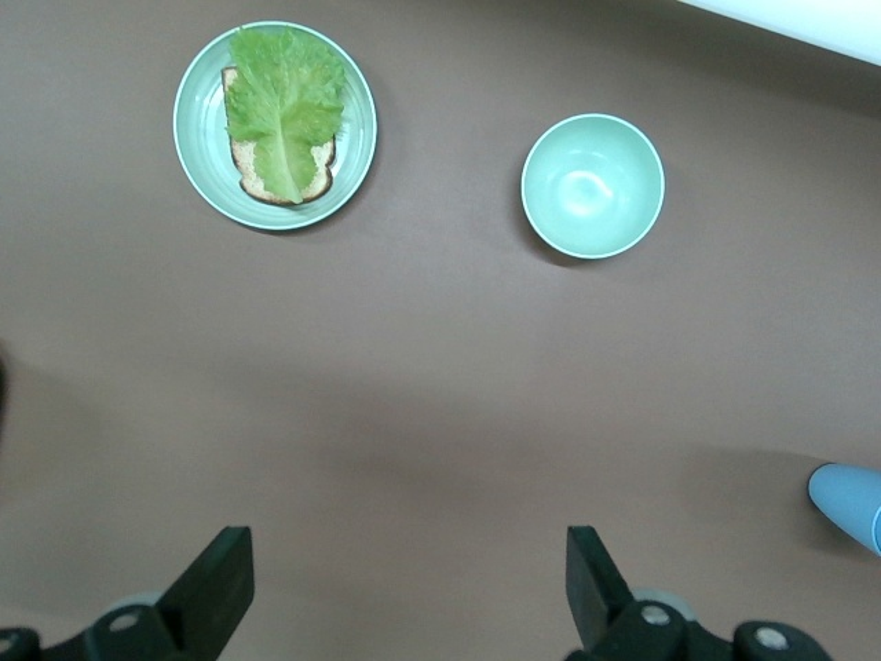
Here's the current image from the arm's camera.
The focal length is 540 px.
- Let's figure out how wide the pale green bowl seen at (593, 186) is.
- Approx. 13.6 cm
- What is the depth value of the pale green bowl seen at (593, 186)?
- Approx. 53.5 cm
